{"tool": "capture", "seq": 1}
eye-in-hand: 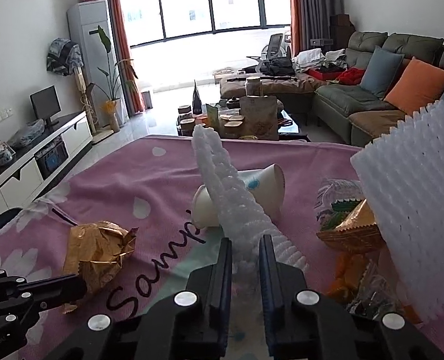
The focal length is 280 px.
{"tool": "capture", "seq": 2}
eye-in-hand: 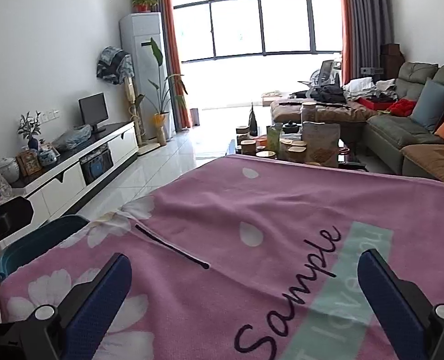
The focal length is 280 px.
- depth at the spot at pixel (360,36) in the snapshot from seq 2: 2978 millimeters.
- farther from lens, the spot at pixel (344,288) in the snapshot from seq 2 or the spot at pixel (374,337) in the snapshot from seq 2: The spot at pixel (344,288) in the snapshot from seq 2.
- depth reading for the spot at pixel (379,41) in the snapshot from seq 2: 2932 millimeters.
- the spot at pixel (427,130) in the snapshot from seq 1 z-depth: 113 millimeters.
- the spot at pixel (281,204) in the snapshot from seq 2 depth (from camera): 332 millimeters.
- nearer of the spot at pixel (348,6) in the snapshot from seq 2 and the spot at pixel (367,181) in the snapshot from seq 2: The spot at pixel (367,181) in the snapshot from seq 2.
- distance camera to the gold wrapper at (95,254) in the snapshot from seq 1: 208 millimeters.
